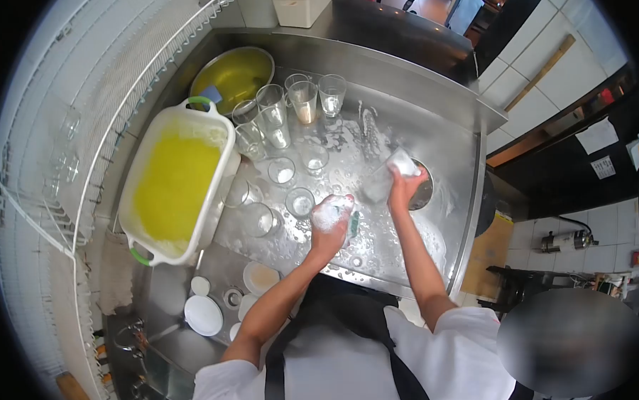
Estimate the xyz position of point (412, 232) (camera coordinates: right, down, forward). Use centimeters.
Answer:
(21.4, 7.5, 46.3)

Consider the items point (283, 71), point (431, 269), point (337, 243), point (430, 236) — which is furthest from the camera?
point (283, 71)

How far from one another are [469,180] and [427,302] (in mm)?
521

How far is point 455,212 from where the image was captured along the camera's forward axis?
2.182 ft

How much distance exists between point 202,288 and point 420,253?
102.9cm

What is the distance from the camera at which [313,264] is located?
0.364m

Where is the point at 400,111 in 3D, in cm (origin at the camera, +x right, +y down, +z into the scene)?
(30.0, -33.4, 73.1)

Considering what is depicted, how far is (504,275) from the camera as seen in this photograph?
1.412m

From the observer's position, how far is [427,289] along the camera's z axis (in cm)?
40.2

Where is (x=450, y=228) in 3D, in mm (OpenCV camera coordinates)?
(454, 98, 654)

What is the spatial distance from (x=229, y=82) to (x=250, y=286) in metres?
0.898

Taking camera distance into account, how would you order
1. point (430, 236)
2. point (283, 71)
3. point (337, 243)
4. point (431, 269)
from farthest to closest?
point (283, 71) → point (430, 236) → point (431, 269) → point (337, 243)

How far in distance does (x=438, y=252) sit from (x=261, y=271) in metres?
0.737

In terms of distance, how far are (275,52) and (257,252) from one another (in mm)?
878

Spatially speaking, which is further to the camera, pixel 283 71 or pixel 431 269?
pixel 283 71

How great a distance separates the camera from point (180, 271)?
923 millimetres

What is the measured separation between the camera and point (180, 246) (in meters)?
0.502

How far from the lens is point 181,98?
0.628m

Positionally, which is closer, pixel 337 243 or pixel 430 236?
pixel 337 243

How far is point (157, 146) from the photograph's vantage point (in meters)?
0.524

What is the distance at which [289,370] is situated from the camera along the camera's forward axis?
21.3cm

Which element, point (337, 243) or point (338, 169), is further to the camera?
point (338, 169)

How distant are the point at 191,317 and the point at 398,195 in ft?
3.887
